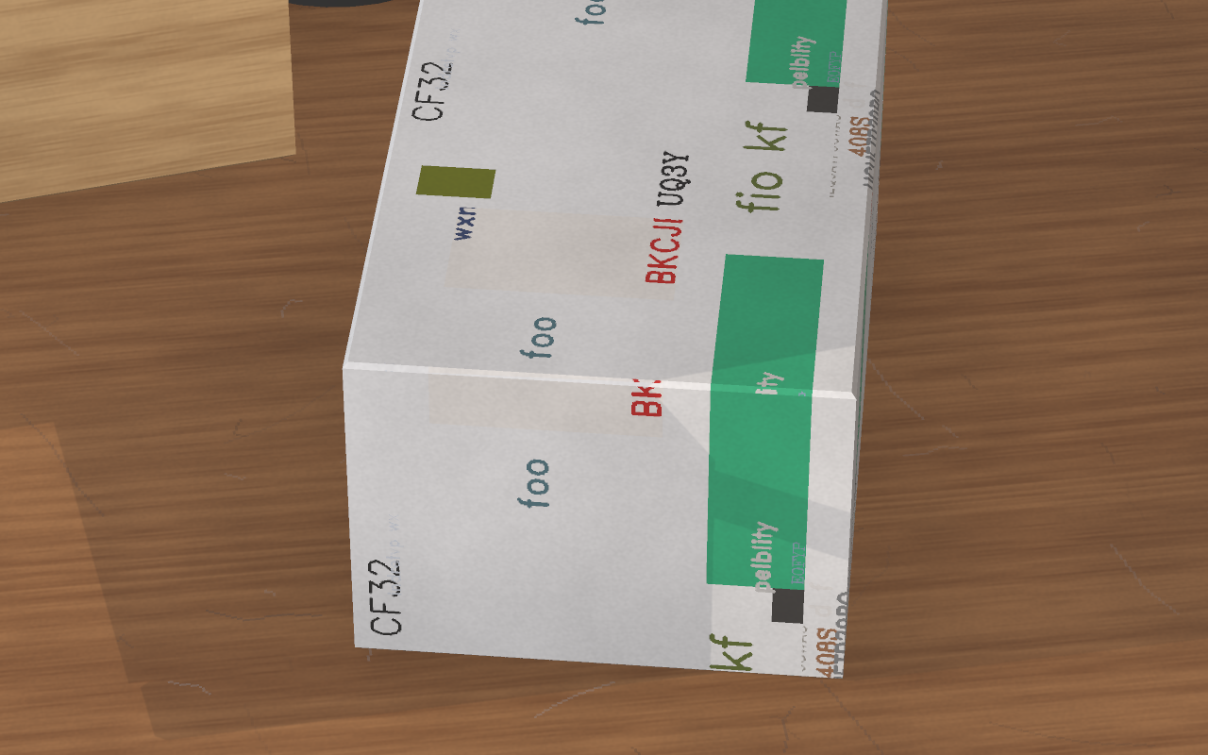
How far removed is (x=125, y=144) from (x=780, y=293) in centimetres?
11.2

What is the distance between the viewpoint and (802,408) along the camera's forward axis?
731mm

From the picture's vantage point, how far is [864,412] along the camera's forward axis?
82.2 centimetres

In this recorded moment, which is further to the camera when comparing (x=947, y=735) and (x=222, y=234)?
(x=222, y=234)

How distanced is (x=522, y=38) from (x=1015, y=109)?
0.129 metres

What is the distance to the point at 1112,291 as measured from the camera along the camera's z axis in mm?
849

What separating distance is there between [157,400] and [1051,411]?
0.160m

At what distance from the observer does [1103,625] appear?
0.779 metres

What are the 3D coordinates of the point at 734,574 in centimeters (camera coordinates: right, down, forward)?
(2.1, 3.2, 75.5)

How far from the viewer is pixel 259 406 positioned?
32.40 inches

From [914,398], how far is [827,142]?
65 millimetres

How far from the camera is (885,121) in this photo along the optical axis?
2.915 ft

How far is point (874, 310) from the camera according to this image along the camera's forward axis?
2.769 feet

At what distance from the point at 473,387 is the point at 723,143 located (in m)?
0.073

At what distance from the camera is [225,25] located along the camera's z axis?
699 millimetres

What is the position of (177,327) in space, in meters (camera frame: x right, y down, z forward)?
(-0.078, -0.009, 0.840)

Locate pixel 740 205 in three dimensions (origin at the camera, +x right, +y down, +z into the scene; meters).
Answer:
(0.023, -0.029, 0.766)

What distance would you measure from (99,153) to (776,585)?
0.135m

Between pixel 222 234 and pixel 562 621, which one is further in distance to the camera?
pixel 222 234

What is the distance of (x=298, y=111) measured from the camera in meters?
0.891

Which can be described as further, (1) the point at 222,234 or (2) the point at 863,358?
(1) the point at 222,234
